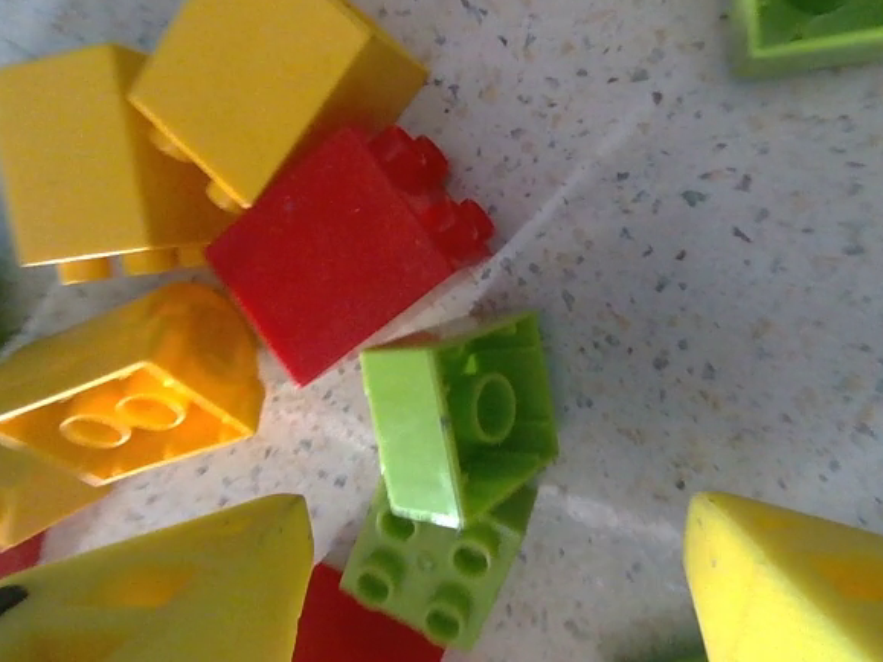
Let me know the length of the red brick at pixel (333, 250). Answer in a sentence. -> The estimated length of the red brick at pixel (333, 250) is 4.9 centimeters.
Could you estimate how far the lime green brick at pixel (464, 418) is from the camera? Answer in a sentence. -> The camera sees the lime green brick at pixel (464, 418) at a depth of 10.7 centimeters.
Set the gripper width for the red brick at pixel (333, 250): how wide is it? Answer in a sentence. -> The physical width of the red brick at pixel (333, 250) comes out to 3.2 centimeters.
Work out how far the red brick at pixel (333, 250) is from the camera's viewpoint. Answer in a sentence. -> The red brick at pixel (333, 250) is at a depth of 10.4 centimeters.
